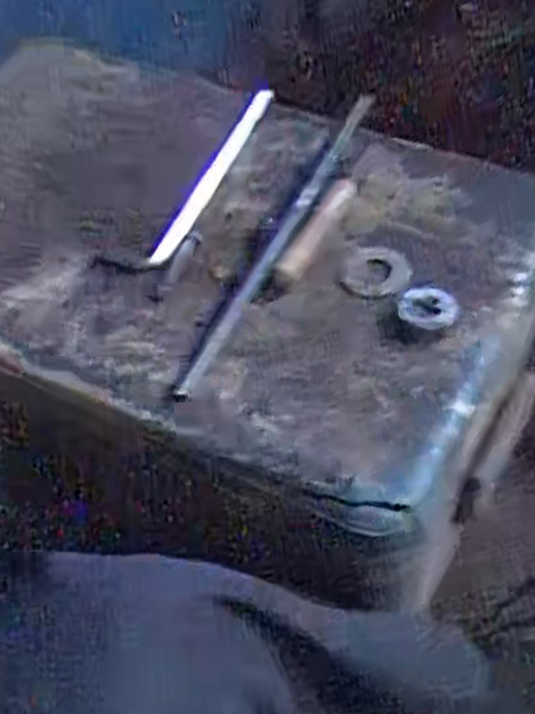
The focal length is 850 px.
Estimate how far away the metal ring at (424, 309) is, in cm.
52.5
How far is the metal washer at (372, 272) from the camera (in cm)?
55.9
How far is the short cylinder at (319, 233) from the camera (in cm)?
56.9
